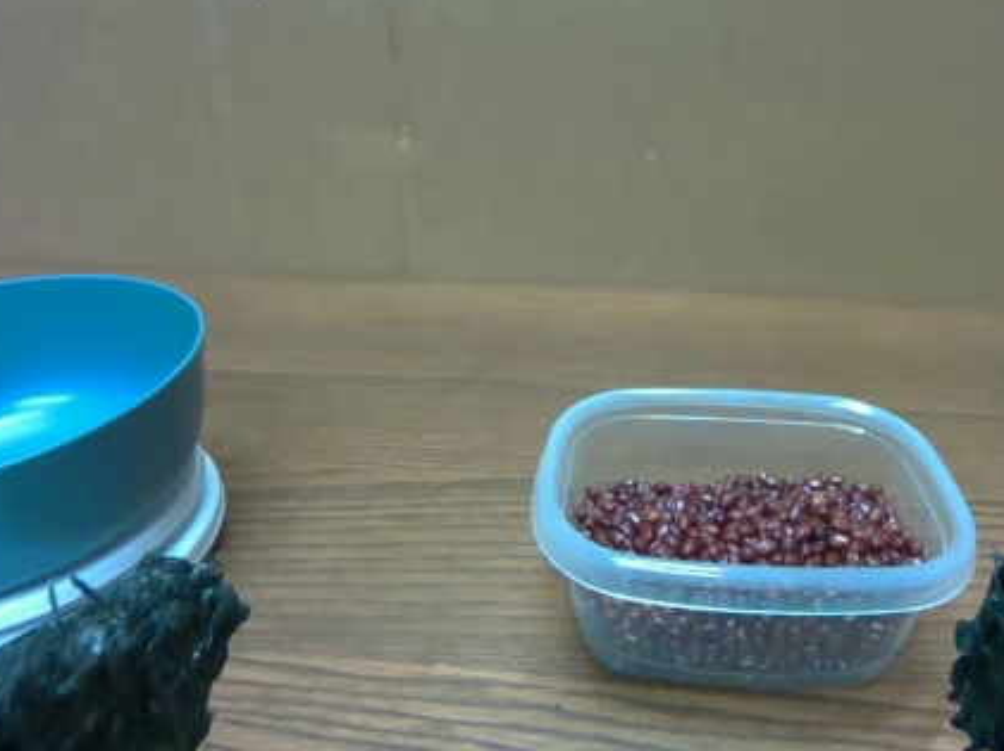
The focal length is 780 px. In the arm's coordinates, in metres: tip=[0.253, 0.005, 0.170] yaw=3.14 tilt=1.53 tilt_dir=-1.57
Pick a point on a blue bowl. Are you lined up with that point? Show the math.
Blue bowl: pixel (13, 435)
Spot straight below the gripper: below the image
Gap right in the image ~ -0.272 m
Gap up in the image ~ 0.224 m
Image right, in the arm's axes = (cos(yaw), sin(yaw)) = (cos(3.14), sin(3.14)) = (-1.000, 0.002)
Image up, in the arm's axes = (-sin(yaw), cos(yaw)) = (-0.002, -1.000)
Move = gap right * image right + gap up * image up = -0.272 * (-1.000, 0.002) + 0.224 * (-0.002, -1.000) = (0.272, -0.225) m
New position = tip + move = (0.253, 0.005) + (0.272, -0.225) = (0.525, -0.220) m
Length of the move = sqrt(0.272**2 + (-0.225)**2) = 0.353 m
Lined up (within 0.02 m)? 0.353 >= 0.02, so no
